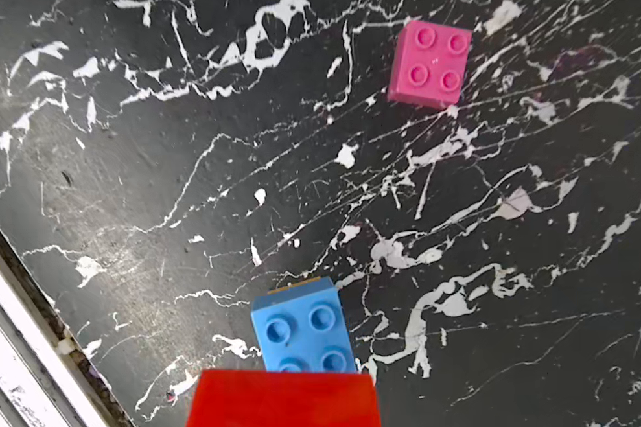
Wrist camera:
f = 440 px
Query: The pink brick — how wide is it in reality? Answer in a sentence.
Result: To fit around the pink brick, the fingers should spread 3.5 cm.
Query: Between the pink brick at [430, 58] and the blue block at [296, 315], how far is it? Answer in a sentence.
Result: The real-world distance between the blue block at [296, 315] and the pink brick at [430, 58] is approximately 14.4 cm.
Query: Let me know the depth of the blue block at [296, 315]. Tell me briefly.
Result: The depth of the blue block at [296, 315] is 15.6 cm.
